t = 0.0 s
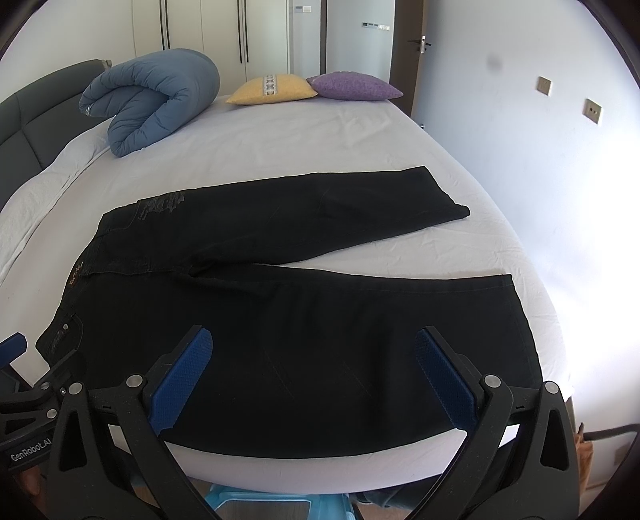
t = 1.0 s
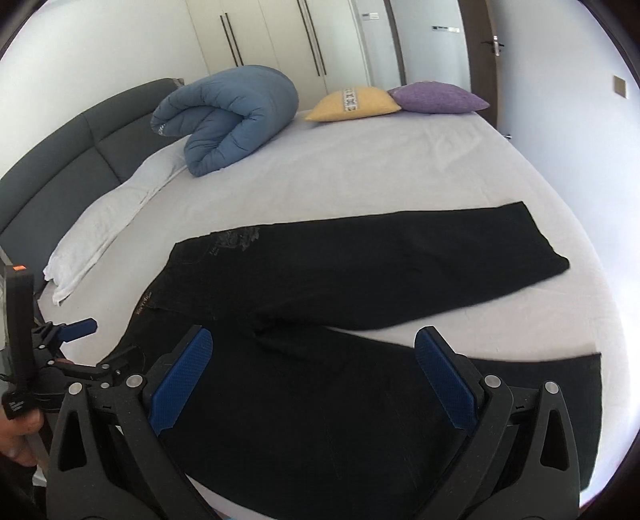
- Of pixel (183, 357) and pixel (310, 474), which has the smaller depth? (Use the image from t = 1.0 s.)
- Pixel (183, 357).
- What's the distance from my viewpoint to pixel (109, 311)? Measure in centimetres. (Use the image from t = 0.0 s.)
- 23.8 centimetres.
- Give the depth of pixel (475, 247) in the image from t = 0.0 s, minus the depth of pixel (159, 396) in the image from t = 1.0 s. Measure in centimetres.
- 27.3 centimetres.
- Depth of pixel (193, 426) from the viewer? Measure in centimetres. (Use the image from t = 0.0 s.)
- 16.6 centimetres.
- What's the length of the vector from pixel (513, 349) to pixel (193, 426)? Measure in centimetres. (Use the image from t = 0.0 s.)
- 35.2 centimetres.
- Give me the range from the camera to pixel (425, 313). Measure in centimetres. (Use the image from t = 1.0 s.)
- 24.3 centimetres.
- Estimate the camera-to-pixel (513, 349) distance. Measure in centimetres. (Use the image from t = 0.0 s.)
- 21.3 centimetres.
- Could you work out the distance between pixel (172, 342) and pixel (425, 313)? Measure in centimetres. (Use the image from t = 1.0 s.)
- 32.8 centimetres.
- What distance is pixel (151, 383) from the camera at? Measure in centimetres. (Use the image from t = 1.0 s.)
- 6.6 centimetres.
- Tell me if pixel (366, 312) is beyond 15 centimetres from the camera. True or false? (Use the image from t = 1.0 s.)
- True.
